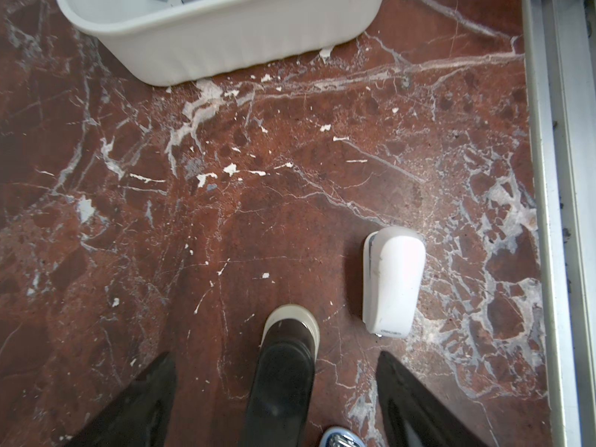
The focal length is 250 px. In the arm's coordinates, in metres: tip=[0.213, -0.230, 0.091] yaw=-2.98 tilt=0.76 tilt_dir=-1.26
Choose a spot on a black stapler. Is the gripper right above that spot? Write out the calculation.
Black stapler: at (284, 379)
Going straight down, the gripper lands at: (280, 356)
Offset right in the picture ≈ 0.002 m
Offset up in the picture ≈ -0.008 m
Picture right, in the arm's axes = (cos(yaw), sin(yaw)) = (cos(-2.98), sin(-2.98)) = (-0.987, -0.161)
Picture up, in the arm's axes = (-sin(yaw), cos(yaw)) = (0.161, -0.987)
Move = offset right × picture right + offset up × picture up = 0.002 × (-0.987, -0.161) + (-0.008) × (0.161, -0.987) = (-0.003, 0.008) m
Goal = tip + move = (0.213, -0.230) + (-0.003, 0.008) = (0.210, -0.222) m
Length of the move = √((-0.003)² + 0.008²) = 0.009 m
Lined up (within 0.02 m)? 0.009 < 0.02, so yes
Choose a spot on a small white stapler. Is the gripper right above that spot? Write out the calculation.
Small white stapler: at (391, 282)
Going straight down, the gripper lands at: (280, 356)
Offset right in the picture ≈ 0.059 m
Offset up in the picture ≈ 0.031 m
Picture right, in the arm's axes = (cos(yaw), sin(yaw)) = (cos(-2.98), sin(-2.98)) = (-0.987, -0.161)
Picture up, in the arm's axes = (-sin(yaw), cos(yaw)) = (0.161, -0.987)
Move = offset right × picture right + offset up × picture up = 0.059 × (-0.987, -0.161) + 0.031 × (0.161, -0.987) = (-0.053, -0.040) m
Goal = tip + move = (0.213, -0.230) + (-0.053, -0.040) = (0.160, -0.270) m
Length of the move = √((-0.053)² + (-0.040)²) = 0.066 m
Lined up (within 0.02 m)? 0.066 ≥ 0.02, so no
